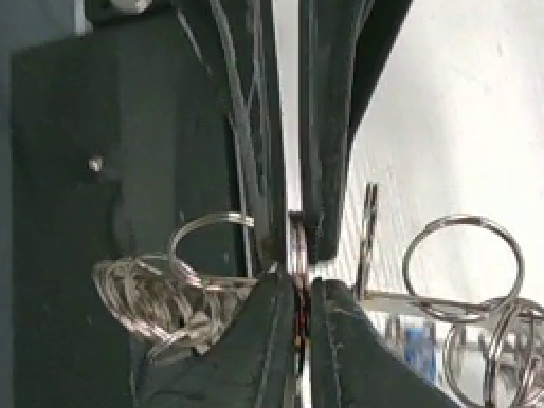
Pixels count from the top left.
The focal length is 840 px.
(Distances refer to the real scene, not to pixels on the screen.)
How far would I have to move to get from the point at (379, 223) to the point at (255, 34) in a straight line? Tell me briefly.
Somewhere around 27.8cm.
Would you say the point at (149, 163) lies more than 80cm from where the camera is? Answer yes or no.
no
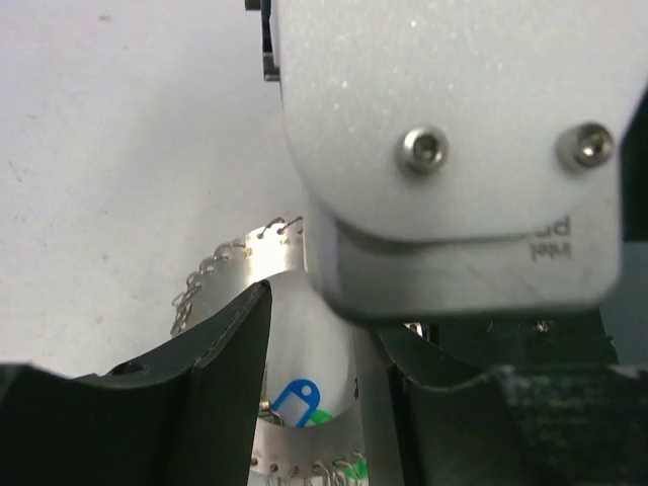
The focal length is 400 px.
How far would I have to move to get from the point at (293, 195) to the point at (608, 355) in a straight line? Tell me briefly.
Somewhere around 25.8cm.
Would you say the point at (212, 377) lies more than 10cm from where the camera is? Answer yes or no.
no
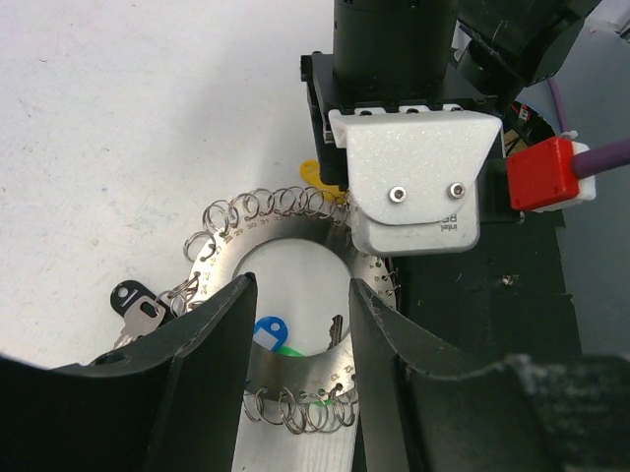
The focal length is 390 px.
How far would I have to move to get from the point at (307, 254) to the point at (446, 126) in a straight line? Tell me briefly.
Somewhere around 16.8cm.
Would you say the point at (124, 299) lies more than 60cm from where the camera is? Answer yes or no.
no
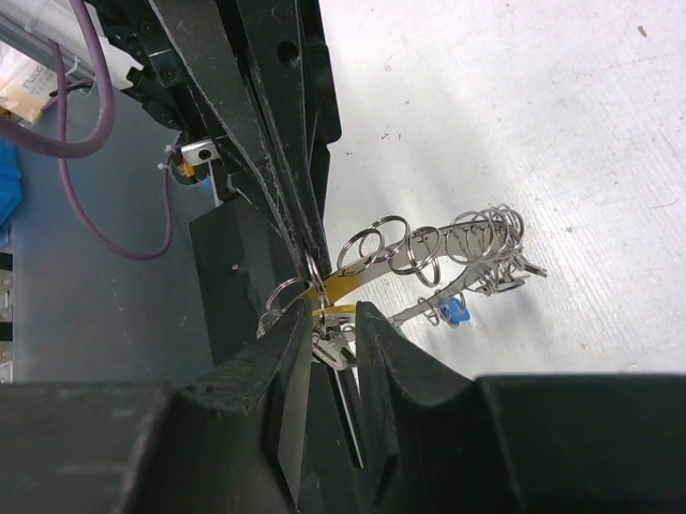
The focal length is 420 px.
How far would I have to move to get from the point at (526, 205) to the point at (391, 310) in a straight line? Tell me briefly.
Somewhere around 15.2cm.
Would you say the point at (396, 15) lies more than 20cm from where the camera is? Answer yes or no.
yes
